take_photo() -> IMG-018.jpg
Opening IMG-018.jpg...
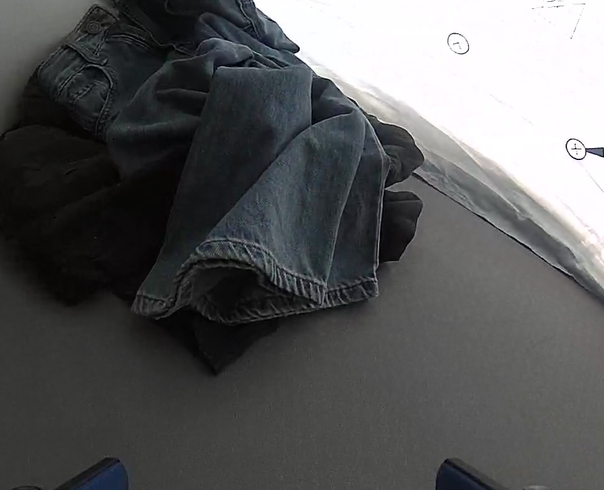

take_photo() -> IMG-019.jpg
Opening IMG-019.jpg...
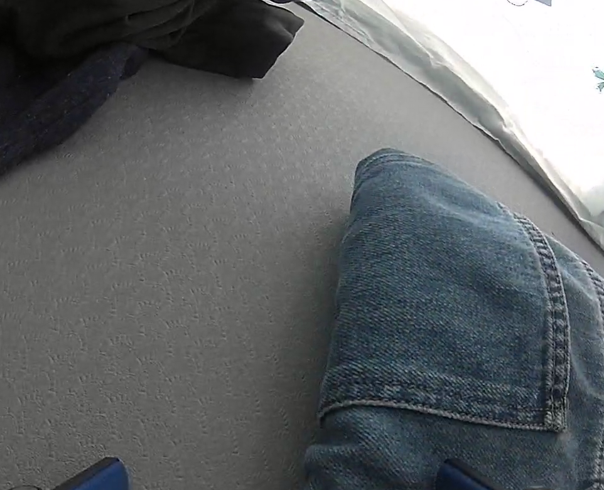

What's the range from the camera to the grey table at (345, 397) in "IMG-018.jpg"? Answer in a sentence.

The grey table at (345, 397) in "IMG-018.jpg" sits about 30.9 cm away.

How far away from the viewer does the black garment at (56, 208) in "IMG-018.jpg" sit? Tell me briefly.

32.8 cm.

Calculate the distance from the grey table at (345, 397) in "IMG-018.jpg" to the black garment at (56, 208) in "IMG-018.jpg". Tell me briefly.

Looks like 25.9 cm.

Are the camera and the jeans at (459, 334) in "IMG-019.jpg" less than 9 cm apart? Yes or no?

no

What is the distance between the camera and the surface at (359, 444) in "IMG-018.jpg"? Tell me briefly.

28.4 cm from the camera.

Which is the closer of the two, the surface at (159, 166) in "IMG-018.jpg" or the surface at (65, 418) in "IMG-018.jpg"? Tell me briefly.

Going with the surface at (65, 418) in "IMG-018.jpg".

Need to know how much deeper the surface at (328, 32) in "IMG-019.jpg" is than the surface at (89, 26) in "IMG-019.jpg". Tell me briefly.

Around 22.4 cm, I think.

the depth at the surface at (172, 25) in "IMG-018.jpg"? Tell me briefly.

48.5 cm.

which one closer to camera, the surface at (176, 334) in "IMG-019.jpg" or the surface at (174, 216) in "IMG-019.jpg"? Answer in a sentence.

It's the surface at (176, 334) in "IMG-019.jpg".

